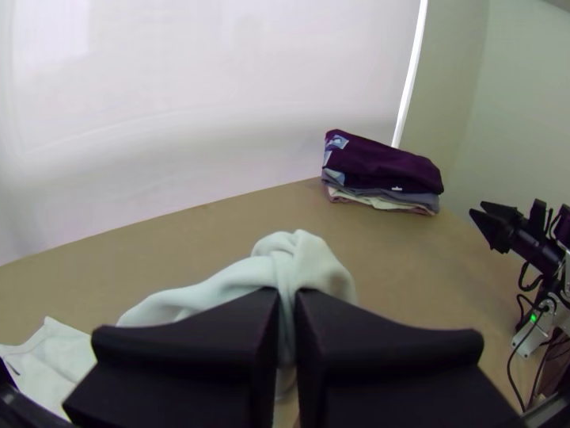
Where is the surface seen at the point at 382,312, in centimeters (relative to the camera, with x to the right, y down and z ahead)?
(15.9, 16.0, 40.4)

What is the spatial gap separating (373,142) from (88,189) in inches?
28.06

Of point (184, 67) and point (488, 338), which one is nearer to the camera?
point (488, 338)

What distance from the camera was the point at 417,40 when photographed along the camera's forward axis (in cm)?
83.9

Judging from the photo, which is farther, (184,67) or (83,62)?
(184,67)

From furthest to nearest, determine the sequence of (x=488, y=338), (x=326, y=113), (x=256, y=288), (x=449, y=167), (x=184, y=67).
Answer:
(x=449, y=167) → (x=326, y=113) → (x=184, y=67) → (x=488, y=338) → (x=256, y=288)

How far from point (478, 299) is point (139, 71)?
0.819m

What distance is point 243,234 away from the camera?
537 mm

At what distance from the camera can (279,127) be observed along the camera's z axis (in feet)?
2.378

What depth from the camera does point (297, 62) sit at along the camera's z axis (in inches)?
25.15

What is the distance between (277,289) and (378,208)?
2.029ft

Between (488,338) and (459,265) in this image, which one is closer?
(488,338)

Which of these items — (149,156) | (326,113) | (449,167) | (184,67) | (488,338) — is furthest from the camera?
(449,167)

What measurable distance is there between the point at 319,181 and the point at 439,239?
1.187 ft

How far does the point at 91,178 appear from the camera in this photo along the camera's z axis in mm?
484

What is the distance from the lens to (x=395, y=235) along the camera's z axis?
58.5 centimetres

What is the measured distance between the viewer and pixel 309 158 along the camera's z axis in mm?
851

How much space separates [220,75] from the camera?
21.59 inches

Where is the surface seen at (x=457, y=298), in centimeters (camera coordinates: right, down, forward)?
(33.2, 16.1, 43.2)

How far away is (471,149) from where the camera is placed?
1.568 meters

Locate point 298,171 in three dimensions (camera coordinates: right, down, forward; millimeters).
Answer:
(44, -134, 855)

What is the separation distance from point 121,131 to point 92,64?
0.164 meters

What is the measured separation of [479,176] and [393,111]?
3.639ft
